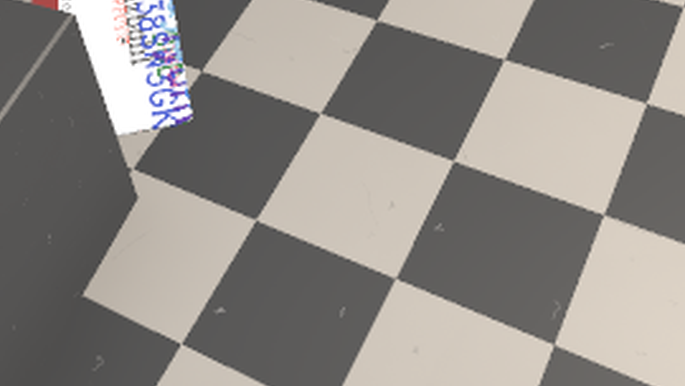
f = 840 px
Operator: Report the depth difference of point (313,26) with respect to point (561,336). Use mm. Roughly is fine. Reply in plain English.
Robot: Looks like 64 mm.
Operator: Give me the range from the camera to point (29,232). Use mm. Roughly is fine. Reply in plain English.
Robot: Depth: 206 mm.
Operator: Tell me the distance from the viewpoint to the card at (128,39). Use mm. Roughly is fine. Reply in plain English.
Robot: 305 mm.
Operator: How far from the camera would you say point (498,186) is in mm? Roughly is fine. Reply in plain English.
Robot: About 273 mm from the camera.
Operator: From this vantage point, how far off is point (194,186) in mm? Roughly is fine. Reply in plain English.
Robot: Close to 271 mm.
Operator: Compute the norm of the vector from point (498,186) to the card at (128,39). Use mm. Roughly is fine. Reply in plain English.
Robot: I get 142 mm.
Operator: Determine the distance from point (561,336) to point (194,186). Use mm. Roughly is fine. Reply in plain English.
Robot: It comes to 119 mm.
